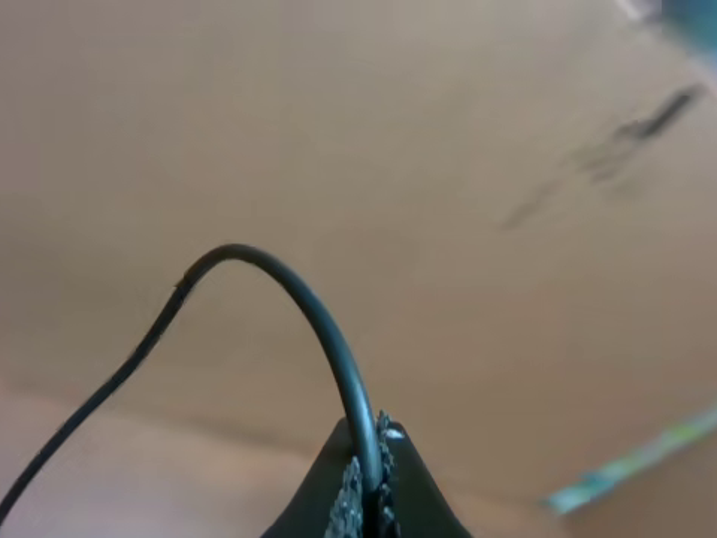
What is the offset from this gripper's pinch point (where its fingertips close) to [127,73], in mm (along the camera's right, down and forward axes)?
(-199, -200, 324)

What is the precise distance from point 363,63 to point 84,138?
26.4 centimetres

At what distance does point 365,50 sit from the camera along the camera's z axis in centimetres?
43.0

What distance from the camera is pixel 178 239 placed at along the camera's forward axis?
0.531m

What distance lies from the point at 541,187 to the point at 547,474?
71.8 cm

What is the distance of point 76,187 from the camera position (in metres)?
0.480

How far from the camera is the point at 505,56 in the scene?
0.450 meters

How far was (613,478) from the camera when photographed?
103.0 centimetres

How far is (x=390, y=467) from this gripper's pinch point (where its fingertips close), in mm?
24

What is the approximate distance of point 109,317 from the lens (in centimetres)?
58.7

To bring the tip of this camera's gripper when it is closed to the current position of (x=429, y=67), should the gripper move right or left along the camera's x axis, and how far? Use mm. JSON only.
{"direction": "right", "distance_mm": 63}

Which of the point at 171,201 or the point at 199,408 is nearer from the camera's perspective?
the point at 171,201

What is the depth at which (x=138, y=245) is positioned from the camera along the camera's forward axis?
53.0 cm

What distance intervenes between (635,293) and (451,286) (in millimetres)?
282

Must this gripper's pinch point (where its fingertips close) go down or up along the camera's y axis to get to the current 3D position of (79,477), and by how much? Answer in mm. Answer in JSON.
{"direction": "down", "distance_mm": 220}

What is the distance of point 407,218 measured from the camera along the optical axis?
54.9 centimetres

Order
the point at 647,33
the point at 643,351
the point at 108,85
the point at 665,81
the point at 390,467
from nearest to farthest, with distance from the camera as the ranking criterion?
1. the point at 390,467
2. the point at 108,85
3. the point at 647,33
4. the point at 665,81
5. the point at 643,351

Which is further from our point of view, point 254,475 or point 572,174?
point 254,475

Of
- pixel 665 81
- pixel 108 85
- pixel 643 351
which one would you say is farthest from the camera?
pixel 643 351

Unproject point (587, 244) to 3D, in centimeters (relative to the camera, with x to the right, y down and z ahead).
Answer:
(29.3, -3.2, 60.8)

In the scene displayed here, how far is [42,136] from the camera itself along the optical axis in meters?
0.445

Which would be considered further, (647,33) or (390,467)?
(647,33)

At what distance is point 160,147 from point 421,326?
391 mm

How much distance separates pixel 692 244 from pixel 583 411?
374mm

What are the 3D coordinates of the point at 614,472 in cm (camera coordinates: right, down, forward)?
(55.8, 44.5, 103.0)

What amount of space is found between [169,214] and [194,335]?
0.599 feet

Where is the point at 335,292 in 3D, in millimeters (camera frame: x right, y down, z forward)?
(-28, 29, 605)
